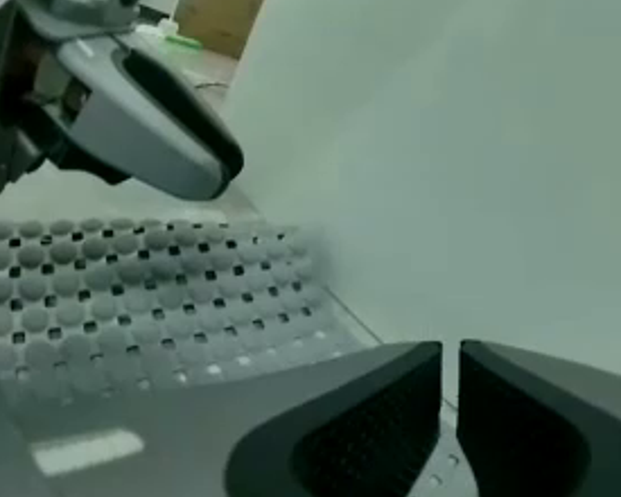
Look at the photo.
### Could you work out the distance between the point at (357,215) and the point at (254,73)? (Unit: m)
0.329 m.

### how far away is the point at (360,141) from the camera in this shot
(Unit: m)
0.354 m.

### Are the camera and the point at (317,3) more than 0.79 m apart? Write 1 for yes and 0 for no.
0

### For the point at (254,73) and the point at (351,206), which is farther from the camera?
The point at (254,73).

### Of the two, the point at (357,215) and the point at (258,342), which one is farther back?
The point at (357,215).

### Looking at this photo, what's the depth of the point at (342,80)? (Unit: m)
0.369 m.

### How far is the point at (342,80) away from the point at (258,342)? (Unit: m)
0.287 m.

